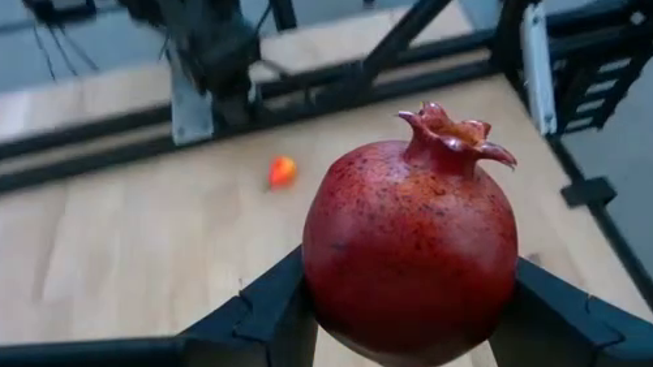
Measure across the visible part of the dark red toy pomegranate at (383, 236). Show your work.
Real size: about 4.2 cm
Endpoints: (303, 236), (516, 236)
Size in the image = 516 - 303 = 213 px
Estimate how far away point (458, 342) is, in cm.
7.7
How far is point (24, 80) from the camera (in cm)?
188.9
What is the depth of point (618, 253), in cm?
43.6
